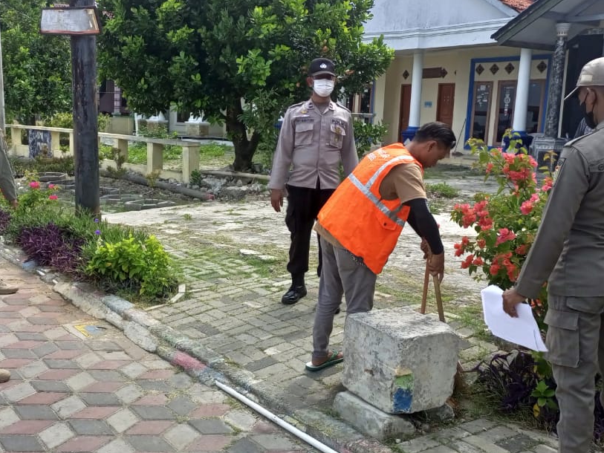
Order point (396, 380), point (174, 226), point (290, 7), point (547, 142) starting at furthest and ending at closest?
point (547, 142) > point (290, 7) > point (174, 226) > point (396, 380)

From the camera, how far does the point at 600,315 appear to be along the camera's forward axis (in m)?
3.06

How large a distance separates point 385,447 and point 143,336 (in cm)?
221

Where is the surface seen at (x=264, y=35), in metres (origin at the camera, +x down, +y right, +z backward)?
(-3.06, -0.60, -10.98)

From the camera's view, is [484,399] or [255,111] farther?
[255,111]

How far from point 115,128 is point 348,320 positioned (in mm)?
26482

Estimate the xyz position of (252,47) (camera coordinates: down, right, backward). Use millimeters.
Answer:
(-2962, -814, -11322)

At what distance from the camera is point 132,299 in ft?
18.9

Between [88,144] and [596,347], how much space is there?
18.2 feet

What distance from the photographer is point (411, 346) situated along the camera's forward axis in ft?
11.6

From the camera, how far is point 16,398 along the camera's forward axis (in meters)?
3.98

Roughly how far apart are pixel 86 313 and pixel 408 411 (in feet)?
10.4

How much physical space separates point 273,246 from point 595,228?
5.19m

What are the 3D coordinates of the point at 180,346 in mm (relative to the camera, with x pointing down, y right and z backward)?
(841, -849, -4783)

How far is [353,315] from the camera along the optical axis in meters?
3.88

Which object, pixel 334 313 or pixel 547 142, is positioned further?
pixel 547 142

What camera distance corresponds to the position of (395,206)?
3912 millimetres

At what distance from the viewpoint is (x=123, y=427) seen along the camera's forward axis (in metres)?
3.69

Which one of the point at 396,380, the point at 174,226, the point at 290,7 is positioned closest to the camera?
the point at 396,380

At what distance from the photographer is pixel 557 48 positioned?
13433 mm

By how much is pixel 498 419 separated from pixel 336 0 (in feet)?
31.5

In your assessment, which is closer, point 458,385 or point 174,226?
point 458,385

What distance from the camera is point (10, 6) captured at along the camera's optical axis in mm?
23124
